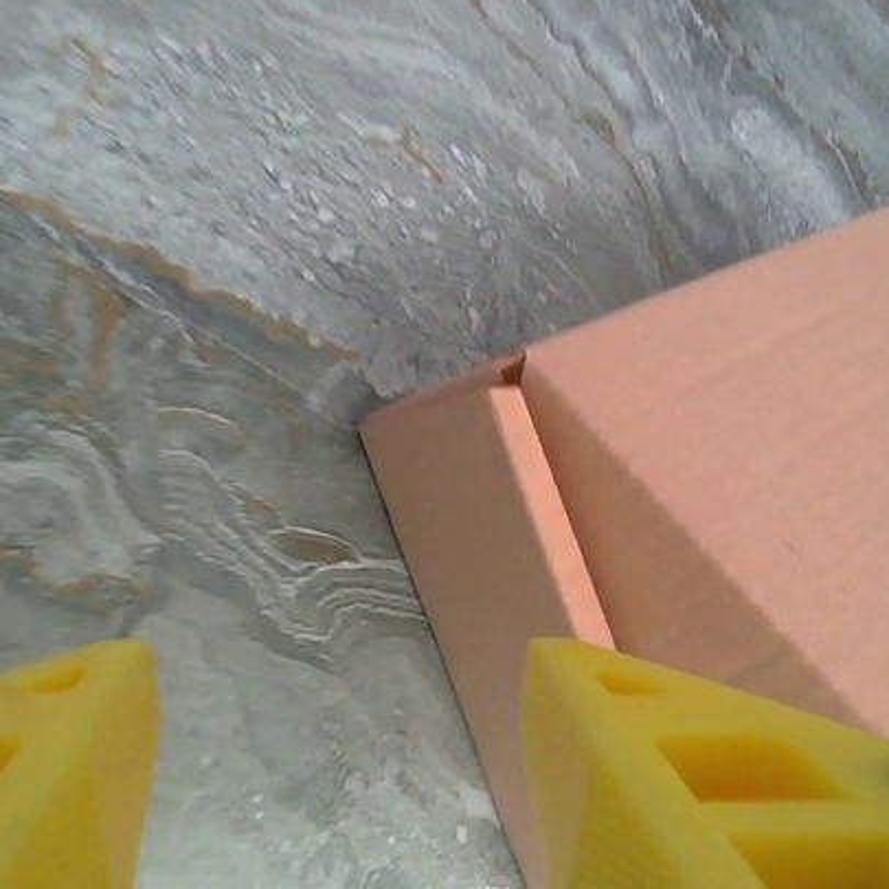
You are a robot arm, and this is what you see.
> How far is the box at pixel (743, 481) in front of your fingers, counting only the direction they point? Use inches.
1.3
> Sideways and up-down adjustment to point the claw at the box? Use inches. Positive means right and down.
+2.2, -0.2
